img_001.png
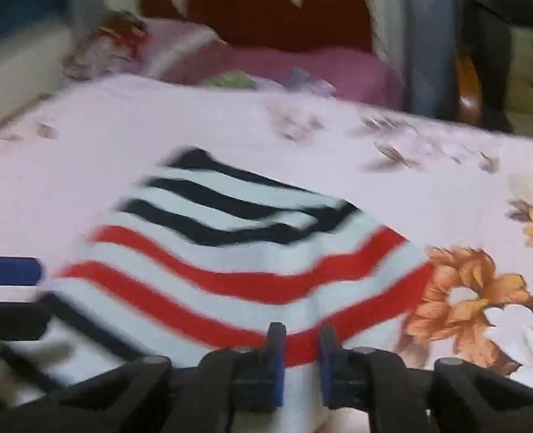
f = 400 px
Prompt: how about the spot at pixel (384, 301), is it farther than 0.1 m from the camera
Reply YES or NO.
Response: YES.

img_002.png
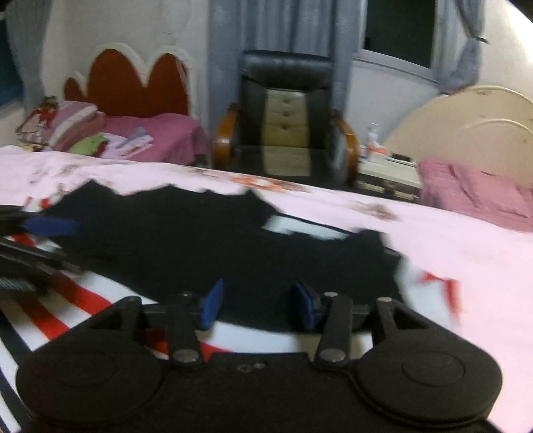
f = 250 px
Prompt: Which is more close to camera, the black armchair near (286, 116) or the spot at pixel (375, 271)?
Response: The spot at pixel (375, 271).

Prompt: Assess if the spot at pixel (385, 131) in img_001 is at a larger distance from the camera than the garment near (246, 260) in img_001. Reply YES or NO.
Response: YES.

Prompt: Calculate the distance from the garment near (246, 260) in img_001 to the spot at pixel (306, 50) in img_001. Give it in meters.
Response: Approx. 1.603 m.

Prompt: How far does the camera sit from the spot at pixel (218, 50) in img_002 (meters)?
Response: Approx. 1.064 m.

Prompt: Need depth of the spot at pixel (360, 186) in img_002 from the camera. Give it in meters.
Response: Approx. 1.158 m.

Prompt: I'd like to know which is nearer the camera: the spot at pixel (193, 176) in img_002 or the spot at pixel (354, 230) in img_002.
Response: The spot at pixel (354, 230) in img_002.

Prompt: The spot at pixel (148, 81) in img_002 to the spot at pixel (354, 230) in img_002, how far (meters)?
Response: Approx. 1.649 m.

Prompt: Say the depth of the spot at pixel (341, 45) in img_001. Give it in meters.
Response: Approx. 1.561 m.

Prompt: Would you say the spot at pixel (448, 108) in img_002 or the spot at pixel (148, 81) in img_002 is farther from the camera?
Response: The spot at pixel (148, 81) in img_002.

